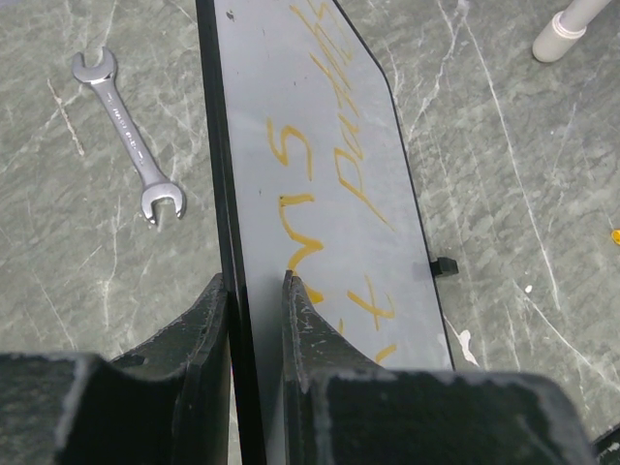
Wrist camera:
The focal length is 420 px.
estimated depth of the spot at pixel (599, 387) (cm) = 39.1
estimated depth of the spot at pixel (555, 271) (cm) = 41.7
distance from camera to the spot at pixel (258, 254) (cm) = 13.8
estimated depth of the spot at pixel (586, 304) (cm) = 41.0
